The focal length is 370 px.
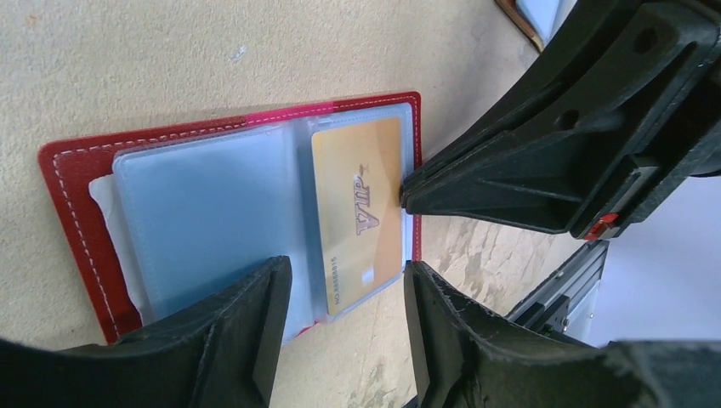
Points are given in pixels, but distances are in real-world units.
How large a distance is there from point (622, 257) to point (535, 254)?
0.348 m

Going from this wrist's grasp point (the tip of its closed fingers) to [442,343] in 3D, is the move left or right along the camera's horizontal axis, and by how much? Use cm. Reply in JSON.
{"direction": "right", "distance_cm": 2.6}

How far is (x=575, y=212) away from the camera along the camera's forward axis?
172mm

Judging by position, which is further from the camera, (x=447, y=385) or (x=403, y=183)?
(x=403, y=183)

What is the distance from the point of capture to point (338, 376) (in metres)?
0.208

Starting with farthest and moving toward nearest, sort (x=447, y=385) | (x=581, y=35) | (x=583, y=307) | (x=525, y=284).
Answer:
1. (x=583, y=307)
2. (x=525, y=284)
3. (x=581, y=35)
4. (x=447, y=385)

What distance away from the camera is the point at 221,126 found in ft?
0.415

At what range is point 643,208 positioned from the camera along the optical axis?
0.164m

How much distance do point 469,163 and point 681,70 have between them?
0.253ft

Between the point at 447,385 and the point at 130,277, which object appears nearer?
the point at 447,385

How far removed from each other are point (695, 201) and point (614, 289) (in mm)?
195

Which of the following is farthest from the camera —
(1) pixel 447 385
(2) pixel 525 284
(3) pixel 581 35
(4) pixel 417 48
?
(2) pixel 525 284

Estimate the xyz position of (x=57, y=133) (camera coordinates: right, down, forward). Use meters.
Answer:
(-0.084, -0.020, 0.099)

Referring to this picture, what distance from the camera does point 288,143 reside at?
141mm

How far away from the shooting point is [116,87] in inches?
4.14

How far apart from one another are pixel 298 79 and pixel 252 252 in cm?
7.1

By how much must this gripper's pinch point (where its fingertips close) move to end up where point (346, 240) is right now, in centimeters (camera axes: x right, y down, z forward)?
(-0.1, -0.9, 2.0)

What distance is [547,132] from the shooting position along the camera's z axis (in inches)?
5.66

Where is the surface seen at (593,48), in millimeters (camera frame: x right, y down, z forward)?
(85, -58, 134)

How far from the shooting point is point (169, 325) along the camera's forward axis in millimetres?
79

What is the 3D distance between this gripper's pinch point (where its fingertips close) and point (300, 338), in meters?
0.057

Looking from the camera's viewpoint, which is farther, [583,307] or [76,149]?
[583,307]

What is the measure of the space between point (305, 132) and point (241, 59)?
1.35 inches

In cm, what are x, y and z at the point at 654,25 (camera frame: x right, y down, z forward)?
(9.2, -5.7, 11.5)

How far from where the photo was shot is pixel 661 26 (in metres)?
0.114

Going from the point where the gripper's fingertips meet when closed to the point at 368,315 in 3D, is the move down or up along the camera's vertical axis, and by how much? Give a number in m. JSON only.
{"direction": "down", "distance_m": 0.040}

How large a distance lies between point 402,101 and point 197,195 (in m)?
0.110
